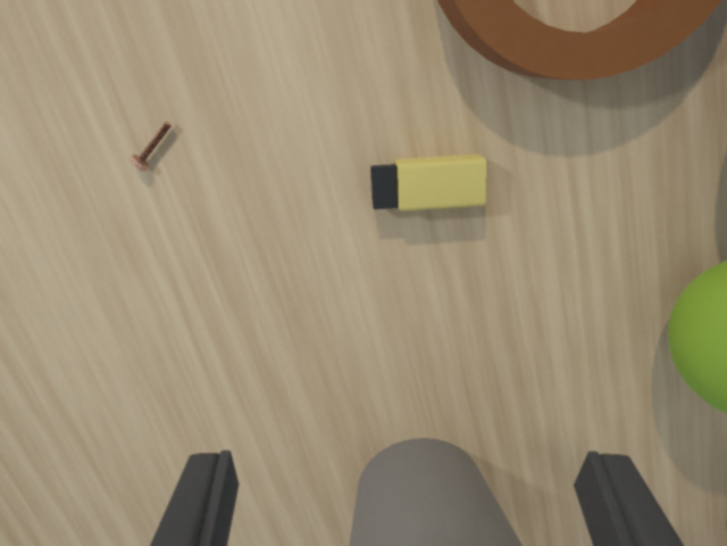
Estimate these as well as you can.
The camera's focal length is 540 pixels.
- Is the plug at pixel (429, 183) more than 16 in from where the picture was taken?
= no
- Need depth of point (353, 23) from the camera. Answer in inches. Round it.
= 8
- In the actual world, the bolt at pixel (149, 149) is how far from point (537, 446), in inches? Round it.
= 9
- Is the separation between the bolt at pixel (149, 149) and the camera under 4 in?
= no
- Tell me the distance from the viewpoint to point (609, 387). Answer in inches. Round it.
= 10
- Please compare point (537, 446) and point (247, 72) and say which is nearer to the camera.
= point (247, 72)
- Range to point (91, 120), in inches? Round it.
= 8
